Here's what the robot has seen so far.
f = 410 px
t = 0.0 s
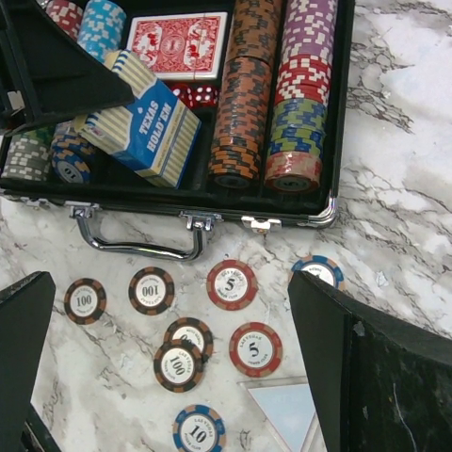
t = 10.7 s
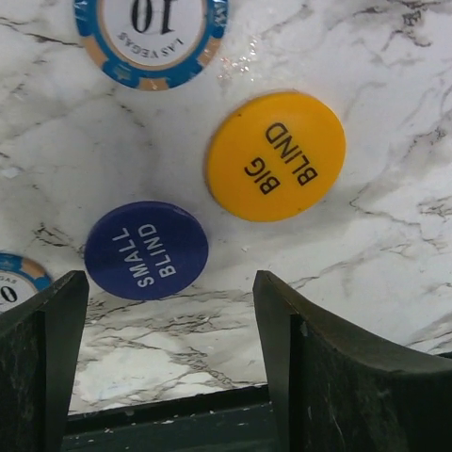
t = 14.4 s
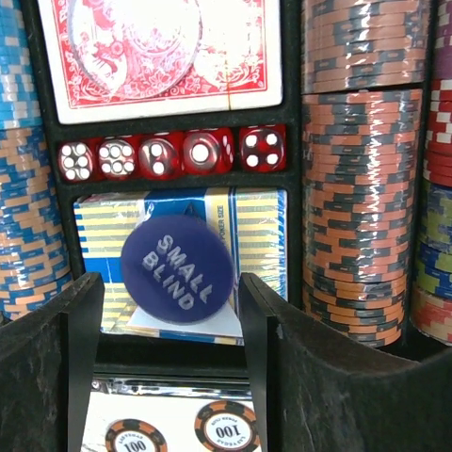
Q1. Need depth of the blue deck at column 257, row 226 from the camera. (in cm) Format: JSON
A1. {"estimate_cm": 16.6}

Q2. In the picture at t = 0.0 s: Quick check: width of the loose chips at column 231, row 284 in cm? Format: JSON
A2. {"estimate_cm": 3.9}

